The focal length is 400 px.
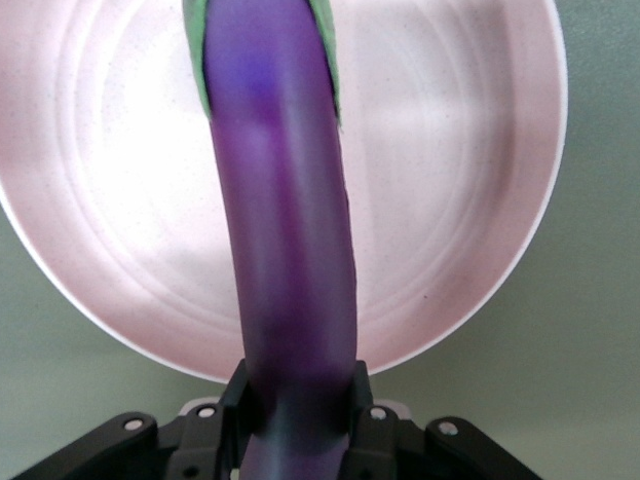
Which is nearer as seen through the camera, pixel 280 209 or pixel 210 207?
pixel 280 209

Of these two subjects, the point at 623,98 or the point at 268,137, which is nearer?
the point at 268,137

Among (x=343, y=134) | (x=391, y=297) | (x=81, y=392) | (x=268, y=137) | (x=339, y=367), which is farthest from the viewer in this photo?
(x=81, y=392)

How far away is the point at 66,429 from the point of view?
0.217m

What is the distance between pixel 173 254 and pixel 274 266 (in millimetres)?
79

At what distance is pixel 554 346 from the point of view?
0.705 feet

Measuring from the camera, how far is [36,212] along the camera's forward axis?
143 millimetres

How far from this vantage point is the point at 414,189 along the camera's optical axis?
0.165 meters

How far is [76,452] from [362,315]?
0.120m

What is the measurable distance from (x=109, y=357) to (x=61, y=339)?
0.077 ft

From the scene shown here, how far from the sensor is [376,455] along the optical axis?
0.090 meters

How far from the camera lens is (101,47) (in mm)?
137

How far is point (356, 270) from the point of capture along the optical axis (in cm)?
17.9

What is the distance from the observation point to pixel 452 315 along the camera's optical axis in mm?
171

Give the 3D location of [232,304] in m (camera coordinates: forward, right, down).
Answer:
(0.183, -0.040, 0.030)

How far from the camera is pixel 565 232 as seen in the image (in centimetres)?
18.6

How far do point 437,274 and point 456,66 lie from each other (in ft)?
0.280

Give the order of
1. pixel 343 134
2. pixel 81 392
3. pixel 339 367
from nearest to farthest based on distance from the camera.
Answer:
pixel 339 367 → pixel 343 134 → pixel 81 392

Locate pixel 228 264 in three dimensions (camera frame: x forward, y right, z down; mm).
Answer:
(178, -41, 11)

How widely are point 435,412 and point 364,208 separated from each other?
139mm

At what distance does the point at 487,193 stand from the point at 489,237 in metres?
0.019

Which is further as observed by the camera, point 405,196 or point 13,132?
point 405,196

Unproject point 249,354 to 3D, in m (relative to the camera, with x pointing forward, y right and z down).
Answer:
(0.127, -0.023, 0.036)
